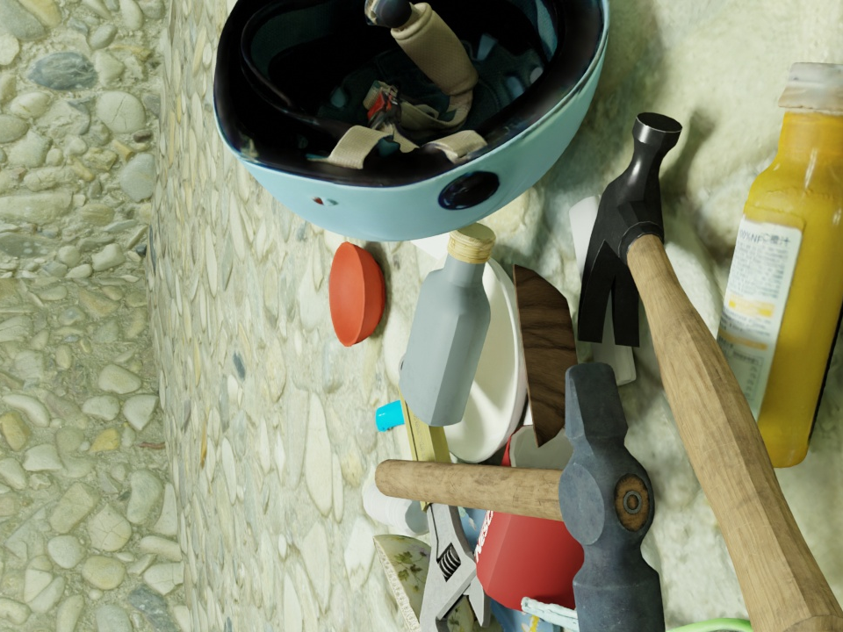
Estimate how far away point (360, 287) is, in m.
0.92
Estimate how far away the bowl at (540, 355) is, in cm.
52.2
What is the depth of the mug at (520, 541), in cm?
56.3
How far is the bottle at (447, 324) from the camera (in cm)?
63.6
